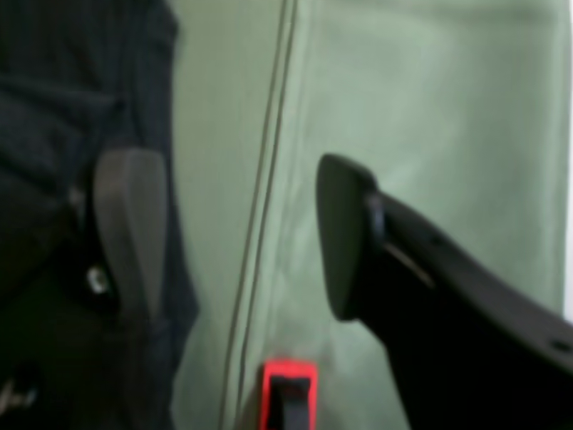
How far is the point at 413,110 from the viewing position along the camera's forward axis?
0.763 ft

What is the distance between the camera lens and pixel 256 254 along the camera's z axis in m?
0.21

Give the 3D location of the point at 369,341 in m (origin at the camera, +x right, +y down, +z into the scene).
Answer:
(0.045, 0.070, 0.223)

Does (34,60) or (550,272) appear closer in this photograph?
(34,60)

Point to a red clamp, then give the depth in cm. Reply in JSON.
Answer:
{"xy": [287, 411], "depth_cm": 18.6}

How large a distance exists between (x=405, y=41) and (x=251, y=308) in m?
0.18

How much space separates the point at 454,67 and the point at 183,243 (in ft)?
0.61

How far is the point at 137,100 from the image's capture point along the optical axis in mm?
205

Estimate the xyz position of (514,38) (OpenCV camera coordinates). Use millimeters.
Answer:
(132, -104, 244)

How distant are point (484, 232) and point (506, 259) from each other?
0.02 metres

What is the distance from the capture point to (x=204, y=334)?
0.21 meters

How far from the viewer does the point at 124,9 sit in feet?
0.68

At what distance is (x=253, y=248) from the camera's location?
212 mm

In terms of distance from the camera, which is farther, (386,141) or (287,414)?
(386,141)

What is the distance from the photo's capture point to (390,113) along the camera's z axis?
230mm

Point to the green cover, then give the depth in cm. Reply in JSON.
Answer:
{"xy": [424, 98], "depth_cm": 23.4}

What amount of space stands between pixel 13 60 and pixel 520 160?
11.42 inches

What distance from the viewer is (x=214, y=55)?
0.704ft

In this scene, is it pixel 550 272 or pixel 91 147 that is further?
pixel 550 272
